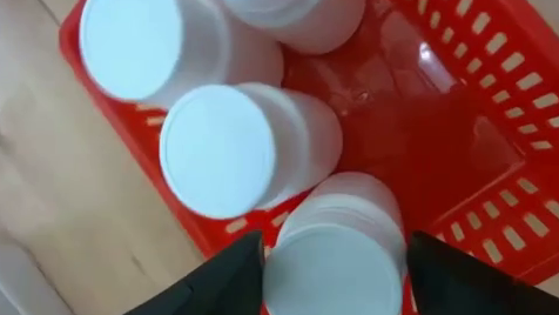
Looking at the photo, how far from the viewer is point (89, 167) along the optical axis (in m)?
0.216

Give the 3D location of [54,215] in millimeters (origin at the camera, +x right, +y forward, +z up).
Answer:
(-133, 231, -35)

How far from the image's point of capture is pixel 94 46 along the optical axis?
11.1cm

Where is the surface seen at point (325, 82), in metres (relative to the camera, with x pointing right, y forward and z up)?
(0.020, 0.164, 0.032)

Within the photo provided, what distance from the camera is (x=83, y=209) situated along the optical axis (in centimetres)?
22.2

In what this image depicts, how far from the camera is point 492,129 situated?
5.65 inches

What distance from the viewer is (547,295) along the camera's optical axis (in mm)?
64

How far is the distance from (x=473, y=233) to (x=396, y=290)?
0.231ft

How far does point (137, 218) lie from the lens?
8.24 inches

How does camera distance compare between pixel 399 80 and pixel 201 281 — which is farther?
pixel 399 80

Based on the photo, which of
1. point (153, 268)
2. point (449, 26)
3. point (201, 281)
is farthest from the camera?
point (153, 268)

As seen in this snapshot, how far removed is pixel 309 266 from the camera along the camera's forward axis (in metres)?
0.087

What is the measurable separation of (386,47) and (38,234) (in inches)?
8.97

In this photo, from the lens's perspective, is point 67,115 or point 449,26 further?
point 67,115

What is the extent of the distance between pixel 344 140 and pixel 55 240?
7.35 inches

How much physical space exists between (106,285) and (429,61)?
8.27 inches

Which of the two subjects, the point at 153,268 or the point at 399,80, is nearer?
the point at 399,80

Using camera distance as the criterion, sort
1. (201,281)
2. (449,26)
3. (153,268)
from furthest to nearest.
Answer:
(153,268) → (449,26) → (201,281)

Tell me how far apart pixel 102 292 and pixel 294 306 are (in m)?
0.182

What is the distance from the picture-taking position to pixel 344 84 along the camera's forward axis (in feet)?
0.529

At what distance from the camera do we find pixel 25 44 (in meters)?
0.223

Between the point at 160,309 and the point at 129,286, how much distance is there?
175 millimetres

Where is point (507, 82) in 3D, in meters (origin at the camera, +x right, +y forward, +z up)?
(0.075, 0.121, 0.025)
